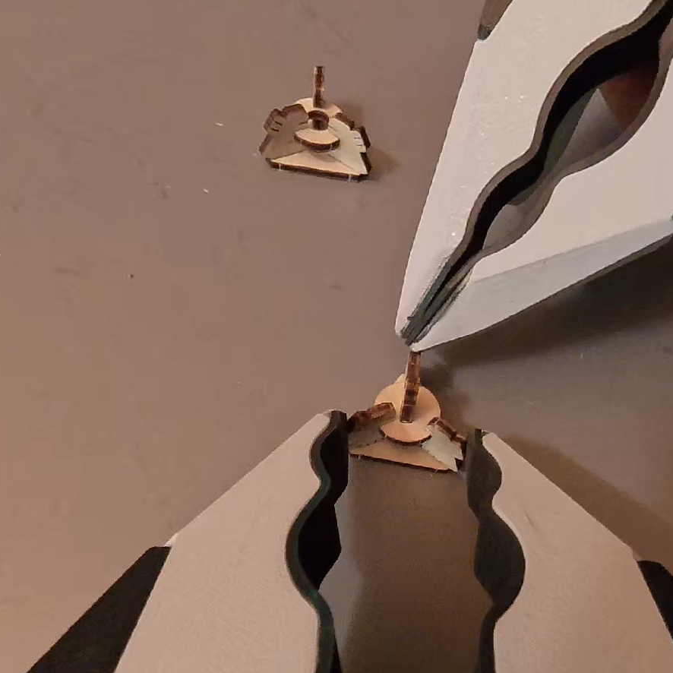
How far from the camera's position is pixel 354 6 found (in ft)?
0.816

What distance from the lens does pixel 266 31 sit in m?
0.237

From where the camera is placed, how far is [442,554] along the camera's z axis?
0.147m

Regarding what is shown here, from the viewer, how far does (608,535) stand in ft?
0.289

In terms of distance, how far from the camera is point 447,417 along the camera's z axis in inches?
6.59

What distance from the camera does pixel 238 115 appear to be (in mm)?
217

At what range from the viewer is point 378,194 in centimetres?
20.7

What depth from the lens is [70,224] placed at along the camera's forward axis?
18.9cm

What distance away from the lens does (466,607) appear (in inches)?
5.51
